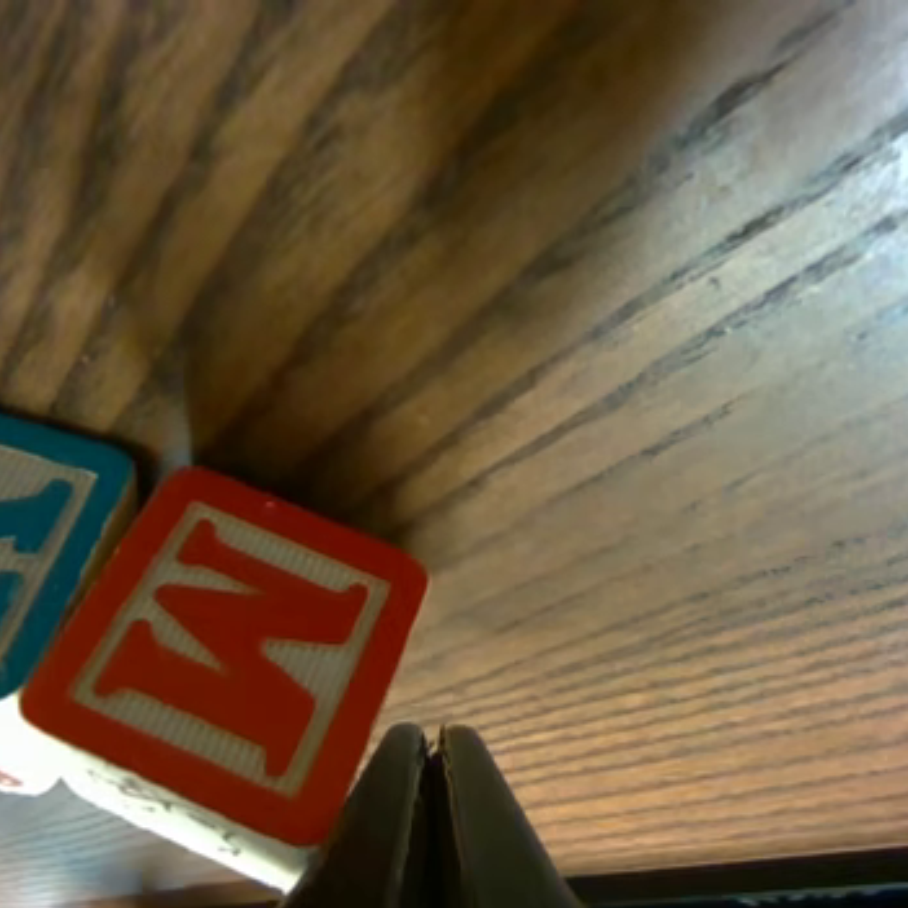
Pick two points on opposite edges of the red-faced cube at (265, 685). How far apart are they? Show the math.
Physical span ≈ 3.0 cm
Endpoints: (80, 603), (369, 732)
Span in the image = √((369 - 80)² + (732 - 603)²) = 316 px
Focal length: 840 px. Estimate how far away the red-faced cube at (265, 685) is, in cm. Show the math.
Depth = focal length · physical span / span in the image = 840 · 3.0 / 316 = 8.0 cm
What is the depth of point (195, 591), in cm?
8.4
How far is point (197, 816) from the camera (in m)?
0.075
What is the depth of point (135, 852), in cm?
25.3
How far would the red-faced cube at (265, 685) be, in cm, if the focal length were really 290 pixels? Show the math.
Depth = focal length · physical span / span in the image = 290 · 3.0 / 316 = 2.8 cm
